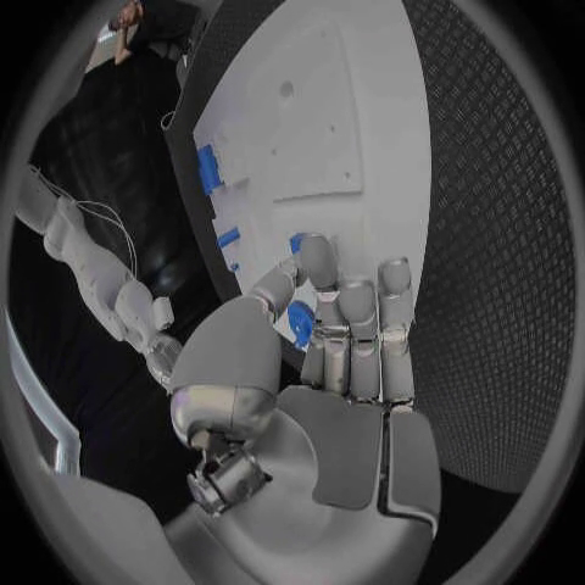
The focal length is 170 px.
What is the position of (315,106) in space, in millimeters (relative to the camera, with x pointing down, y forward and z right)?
(-115, 98, 16)

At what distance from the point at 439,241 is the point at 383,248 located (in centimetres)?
4.5

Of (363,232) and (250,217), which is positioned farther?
(250,217)

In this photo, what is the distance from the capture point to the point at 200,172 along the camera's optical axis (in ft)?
0.889

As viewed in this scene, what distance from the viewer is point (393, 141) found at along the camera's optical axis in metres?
0.082

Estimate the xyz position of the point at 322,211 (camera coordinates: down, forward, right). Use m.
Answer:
(-0.061, 0.148, 0.026)

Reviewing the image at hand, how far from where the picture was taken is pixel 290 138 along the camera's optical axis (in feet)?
0.412

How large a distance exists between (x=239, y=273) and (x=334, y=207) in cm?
25.2

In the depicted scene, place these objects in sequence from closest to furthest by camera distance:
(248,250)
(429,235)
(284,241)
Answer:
1. (429,235)
2. (284,241)
3. (248,250)

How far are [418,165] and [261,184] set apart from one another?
168 millimetres

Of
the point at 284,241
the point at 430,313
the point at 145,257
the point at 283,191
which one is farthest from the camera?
the point at 145,257

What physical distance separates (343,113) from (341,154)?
0.080 feet

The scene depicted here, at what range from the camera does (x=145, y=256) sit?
1.759 ft

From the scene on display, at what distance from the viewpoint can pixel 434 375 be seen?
13.4 cm

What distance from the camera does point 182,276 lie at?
0.688 meters

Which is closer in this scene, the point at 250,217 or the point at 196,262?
the point at 250,217

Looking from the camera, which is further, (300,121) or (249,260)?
(249,260)

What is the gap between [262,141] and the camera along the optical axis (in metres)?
0.151

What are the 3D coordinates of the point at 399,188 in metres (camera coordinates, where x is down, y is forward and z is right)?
(-0.058, 0.094, 0.073)

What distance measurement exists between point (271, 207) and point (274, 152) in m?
0.058

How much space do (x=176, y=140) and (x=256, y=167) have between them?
427mm

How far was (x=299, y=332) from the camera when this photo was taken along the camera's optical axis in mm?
244

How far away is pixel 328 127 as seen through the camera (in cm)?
10.0
